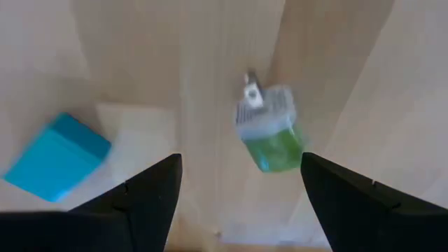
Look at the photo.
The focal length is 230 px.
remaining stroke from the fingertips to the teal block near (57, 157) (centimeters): 2
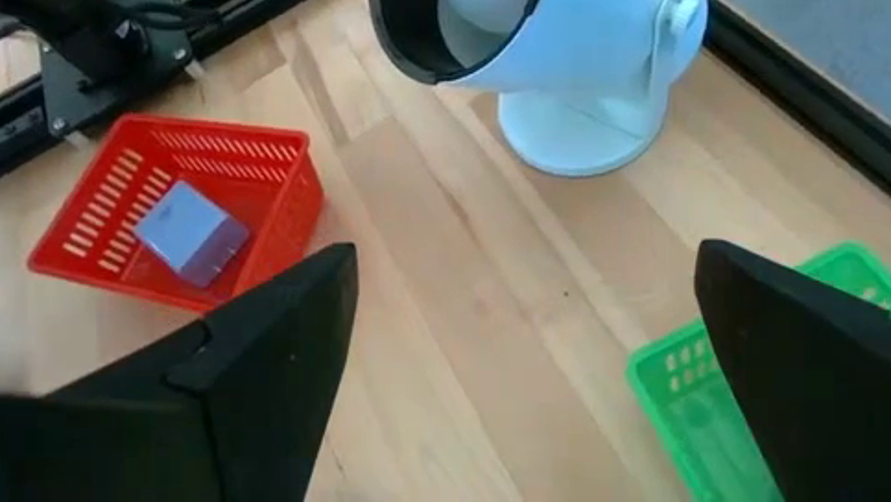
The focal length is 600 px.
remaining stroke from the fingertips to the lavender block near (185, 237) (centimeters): 23
